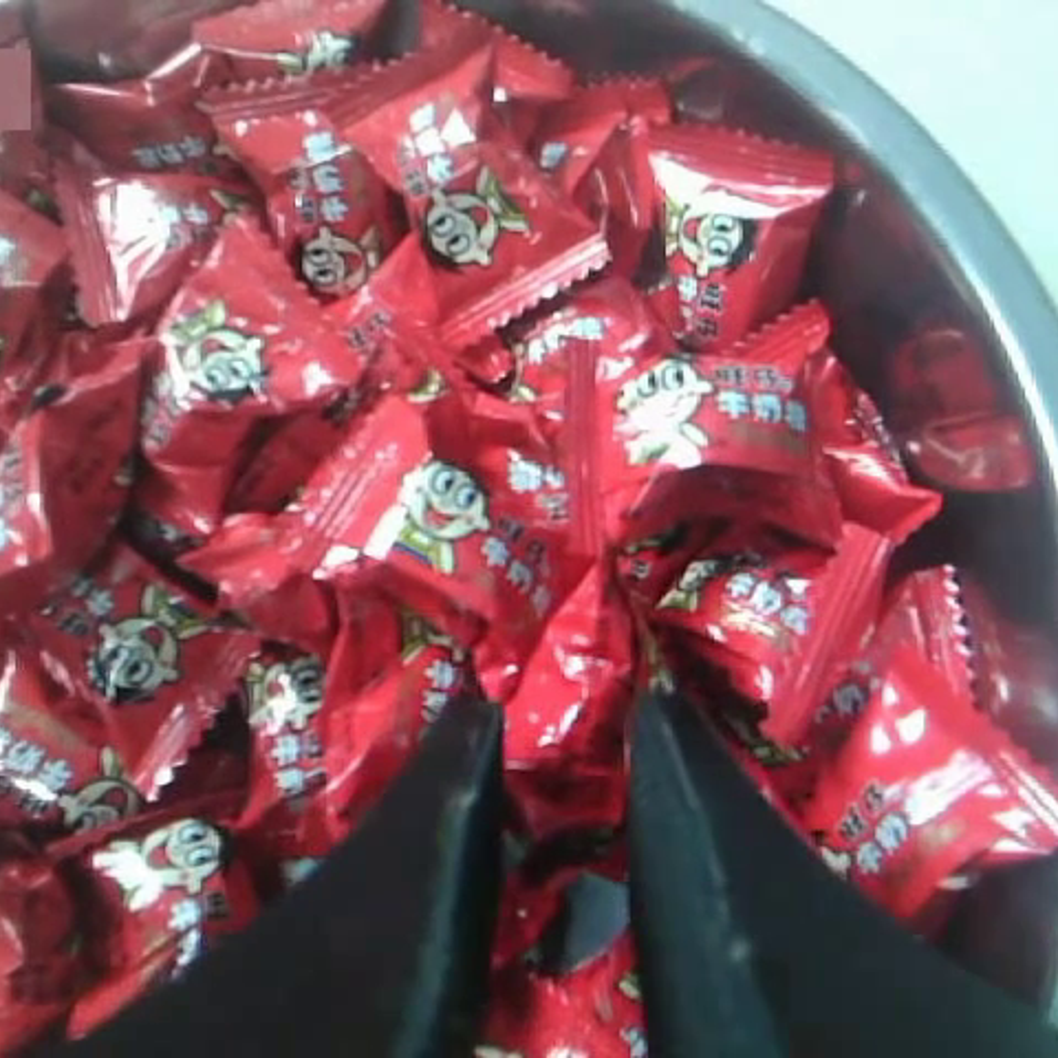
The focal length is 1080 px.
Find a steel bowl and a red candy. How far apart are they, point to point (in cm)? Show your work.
Steel bowl: pixel (918, 252), depth: about 14.8 cm
Red candy: pixel (741, 197), depth: about 16.0 cm
Gap in the image plane: about 2.4 cm
Depth gap = 16.0 - 14.8 = 1.2 cm
Straight-line distance = sqrt(gap in the image plane^2 + depth gap^2) = sqrt(2.4^2 + 1.2^2) = 2.7 cm
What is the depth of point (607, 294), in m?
0.168
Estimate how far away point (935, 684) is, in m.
0.138
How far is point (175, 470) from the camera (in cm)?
15.5
